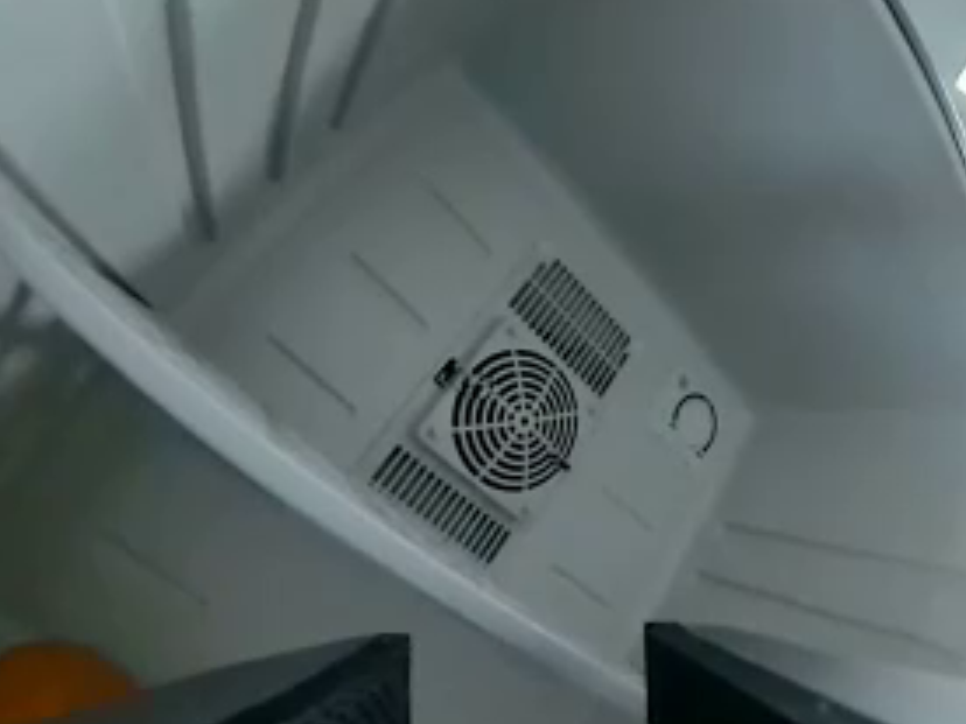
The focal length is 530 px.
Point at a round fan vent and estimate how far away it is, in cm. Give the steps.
Position in the image: (512, 424)
Edge pixels: (516, 348), (516, 491)
Apparent span = 491 − 348 = 143 px
Actual span ≈ 8.0 cm
Distance = focal length × actual span / apparent span = 530 × 8.0 / 143 = 29.7 cm
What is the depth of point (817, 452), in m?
0.331
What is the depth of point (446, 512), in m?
0.277
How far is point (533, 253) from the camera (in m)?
0.311
